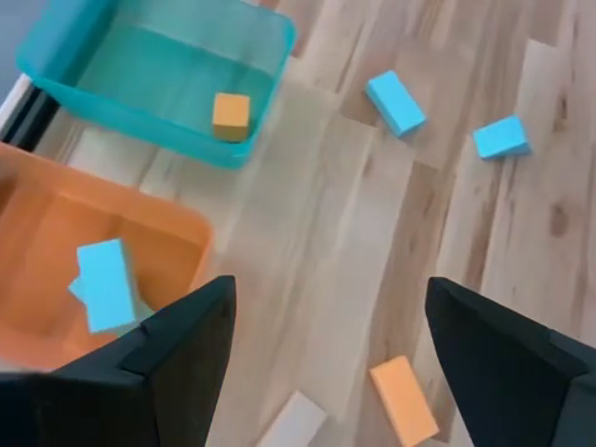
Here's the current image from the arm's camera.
The camera sees the teal block located at (104, 283) at a depth of 27.6 centimetres.
The camera sees the orange block located at (230, 114) at a depth of 33.9 centimetres.
The point at (109, 356) is at a depth of 6.3 centimetres.
Checking the point at (573, 29) against the point at (194, 31), the one with less depth is the point at (194, 31).
From where the picture was taken, the point at (582, 27) is about 45.1 centimetres away.
Relative to the camera, the point at (185, 225) sits at a depth of 31.4 centimetres.
